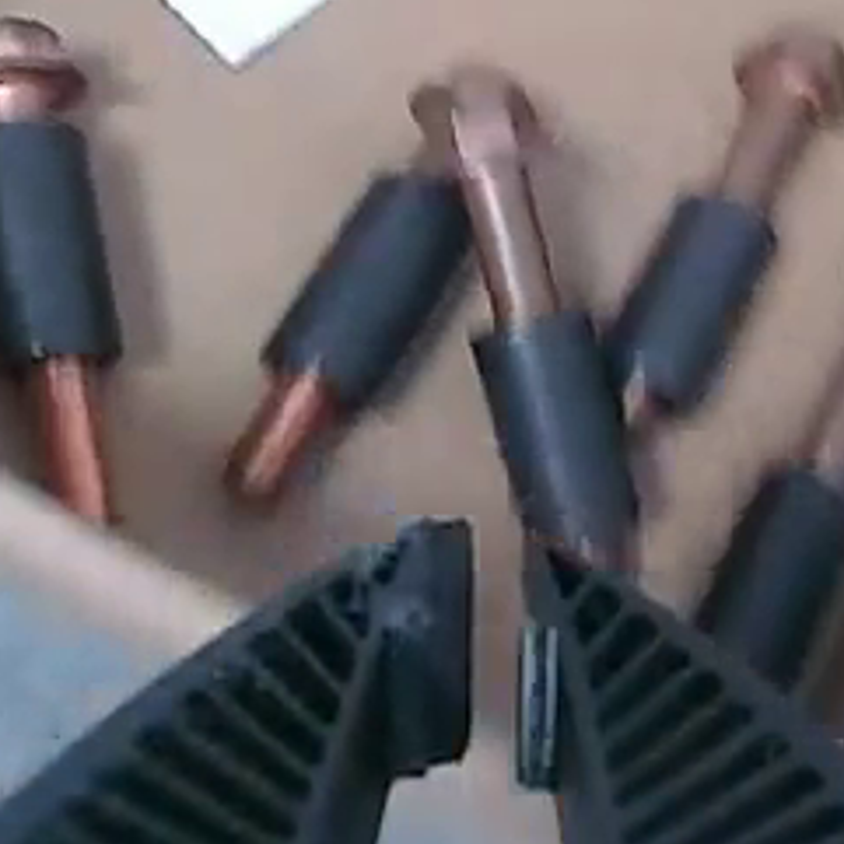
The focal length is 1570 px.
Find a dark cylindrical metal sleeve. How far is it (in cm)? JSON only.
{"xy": [22, 169], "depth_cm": 22.0}
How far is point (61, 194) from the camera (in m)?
0.221
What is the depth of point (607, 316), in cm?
25.0
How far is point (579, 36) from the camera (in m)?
0.264
